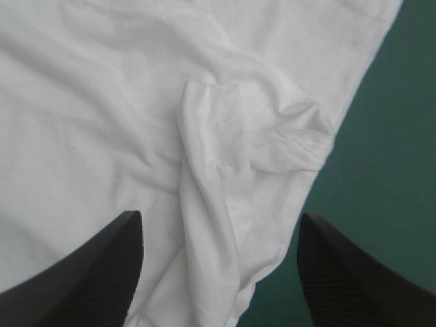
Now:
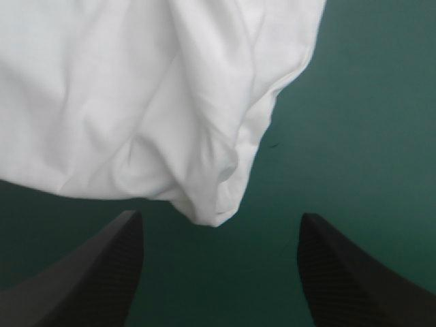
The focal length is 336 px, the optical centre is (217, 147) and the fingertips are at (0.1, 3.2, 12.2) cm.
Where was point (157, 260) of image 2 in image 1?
out of view
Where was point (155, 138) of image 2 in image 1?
[156, 322]
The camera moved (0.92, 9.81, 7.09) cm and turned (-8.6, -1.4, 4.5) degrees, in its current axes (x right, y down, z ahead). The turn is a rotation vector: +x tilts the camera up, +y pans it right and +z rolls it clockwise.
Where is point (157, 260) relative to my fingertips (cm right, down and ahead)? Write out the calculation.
In image 1: out of view, so can't triangulate
Depth: about 24.4 cm
Right of the camera = (x - centre x) * depth / focal length = (157 - 217) * 24.4 / 336 = -4.4 cm
Down from the camera = (y - centre y) * depth / focal length = (260 - 147) * 24.4 / 336 = 8.2 cm
From the fingertips = (right, down, depth) - fingertips = (-4.4, 8.2, 24.4) - (0.1, 3.2, 12.2) = (-4.5, 5.0, 12.2) cm
Is that point where the fingertips would close? no
